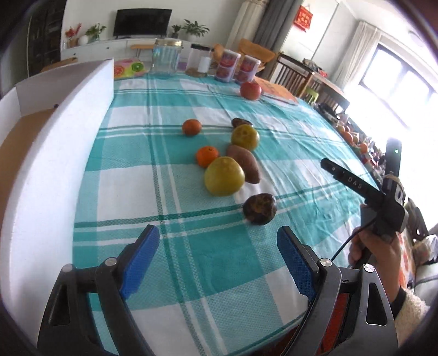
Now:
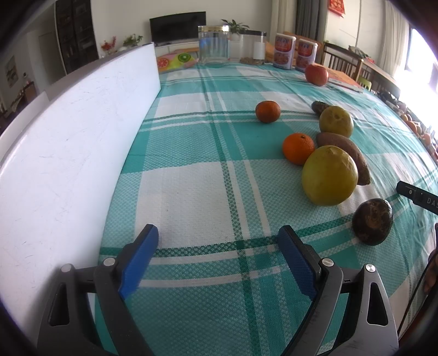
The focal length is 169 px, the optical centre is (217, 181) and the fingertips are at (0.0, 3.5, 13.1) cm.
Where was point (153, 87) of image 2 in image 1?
[108, 98]
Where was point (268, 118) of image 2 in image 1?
[191, 133]
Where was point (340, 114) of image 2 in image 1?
[248, 131]
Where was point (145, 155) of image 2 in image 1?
[101, 158]
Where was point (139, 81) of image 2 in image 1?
[99, 97]
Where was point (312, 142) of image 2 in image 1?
[217, 153]
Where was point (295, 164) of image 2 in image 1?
[203, 168]
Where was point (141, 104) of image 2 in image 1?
[98, 115]
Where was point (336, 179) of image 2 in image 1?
[224, 179]
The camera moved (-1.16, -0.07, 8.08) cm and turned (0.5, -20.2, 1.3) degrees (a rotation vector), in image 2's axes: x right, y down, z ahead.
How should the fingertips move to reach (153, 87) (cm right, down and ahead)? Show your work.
Match in image 1: (108, 98)
Lens distortion: too large to triangulate
Depth ≈ 24.3 cm
Right of the camera ≈ -10.8 cm
Down from the camera ≈ -16.0 cm
Offset = (right, down, depth) - fingertips = (-10.8, -16.0, 24.3) - (0.0, 3.5, 13.1) = (-10.8, -19.5, 11.2) cm
If I closed now, would that point be between the fingertips? no
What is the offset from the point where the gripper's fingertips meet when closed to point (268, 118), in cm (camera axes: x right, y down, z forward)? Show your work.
Match in image 1: (191, 133)
Lens distortion: too large to triangulate
Depth ≈ 19.3 cm
Right of the camera ≈ 6.4 cm
Down from the camera ≈ -7.8 cm
Offset = (right, down, depth) - fingertips = (6.4, -7.8, 19.3) - (0.0, 3.5, 13.1) = (6.4, -11.3, 6.2) cm
If I closed now, would that point be between the fingertips? no
